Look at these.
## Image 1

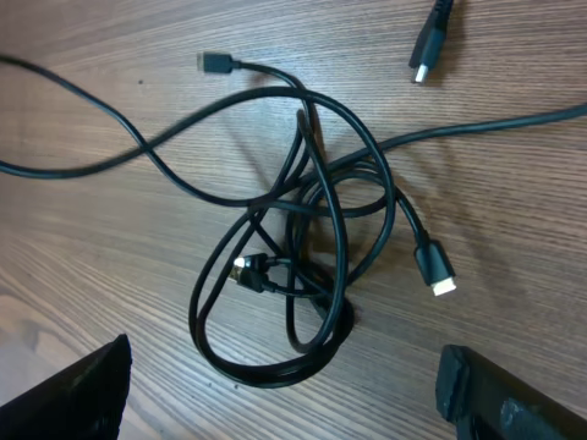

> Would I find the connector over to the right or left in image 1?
Right
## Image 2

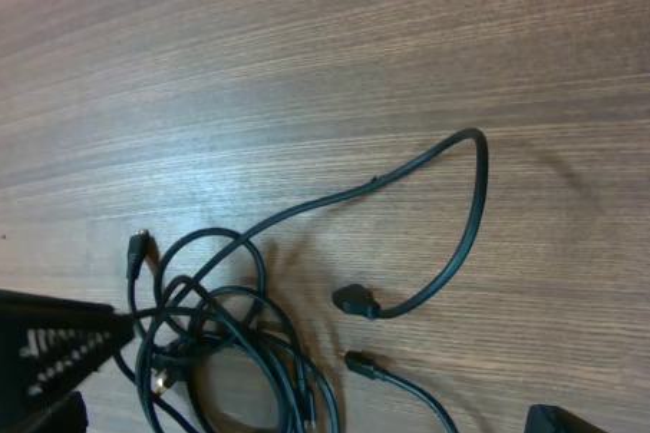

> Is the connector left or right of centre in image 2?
Left
